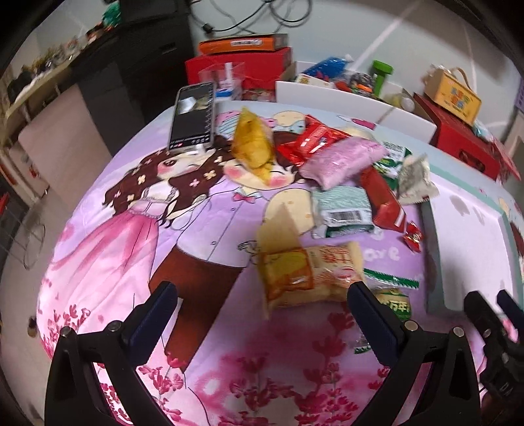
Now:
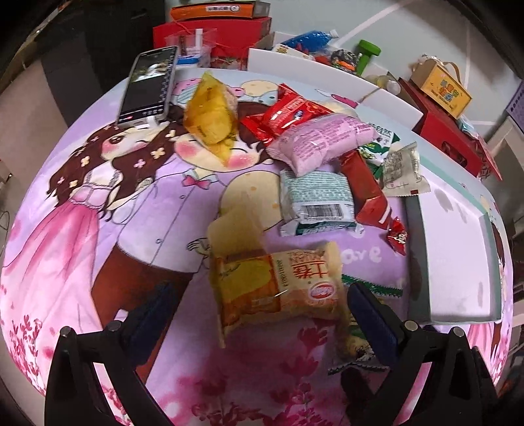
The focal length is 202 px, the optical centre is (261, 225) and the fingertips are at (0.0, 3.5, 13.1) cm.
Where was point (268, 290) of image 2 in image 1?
[304, 273]
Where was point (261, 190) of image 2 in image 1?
[297, 203]
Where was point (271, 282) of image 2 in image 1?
[307, 267]
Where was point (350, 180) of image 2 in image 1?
[368, 191]
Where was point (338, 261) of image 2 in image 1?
[361, 258]
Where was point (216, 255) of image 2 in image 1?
[262, 252]
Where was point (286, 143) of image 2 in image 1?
[314, 164]
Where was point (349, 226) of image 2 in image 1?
[369, 230]
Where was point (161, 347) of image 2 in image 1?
[210, 329]
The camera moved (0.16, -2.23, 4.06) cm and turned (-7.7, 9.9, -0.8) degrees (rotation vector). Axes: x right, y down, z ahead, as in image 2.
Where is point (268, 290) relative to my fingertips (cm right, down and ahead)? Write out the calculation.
Match in image 1: (304, 273)
Lens distortion: small
Without the rotation = (304, 273) rotated by (7.7, -9.9, 0.8) degrees = (267, 245)
Disparity in y = 245 - 290 = -45 px
Pixels from centre = 245 - 225 = 20 px
Depth = (focal length · move down - pixels from centre · move ahead) / disparity = (202 · (-2.23) - 20 · 4.06) / (-45) = (-450.46 - 81.2) / (-45) = -531.66 / (-45) = 11.8 cm
Right of the camera = (x - centre x) · depth / focal length = (268 - 261) · 11.8 / 202 = 0.4 cm
Down from the camera = (y - centre y) · depth / focal length = (290 - 225) · 11.8 / 202 = 3.8 cm
Offset = (right, down, depth) - fingertips = (0.4, 3.8, 11.8) - (0.0, 3.5, 13.1) = (0.4, 0.3, -1.3) cm
Would the fingertips close on that exact spot? yes
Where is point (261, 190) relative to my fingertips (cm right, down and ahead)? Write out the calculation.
Match in image 1: (297, 203)
Lens distortion: small
Without the rotation = (297, 203) rotated by (7.7, -9.9, 0.8) degrees = (263, 176)
Disparity in y = 176 - 190 = -14 px
Pixels from centre = 176 - 225 = -49 px
Depth = (focal length · move down - pixels from centre · move ahead) / disparity = (202 · (-2.23) - (-49) · 4.06) / (-14) = (-450.46 - (-198.94)) / (-14) = -251.52 / (-14) = 18.0 cm
Right of the camera = (x - centre x) · depth / focal length = (261 - 261) · 18.0 / 202 = 0.0 cm
Down from the camera = (y - centre y) · depth / focal length = (190 - 225) · 18.0 / 202 = -3.1 cm
Offset = (right, down, depth) - fingertips = (0.0, -3.1, 18.0) - (0.0, 3.5, 13.1) = (0.0, -6.6, 4.9) cm
Would the fingertips close on that exact spot? no
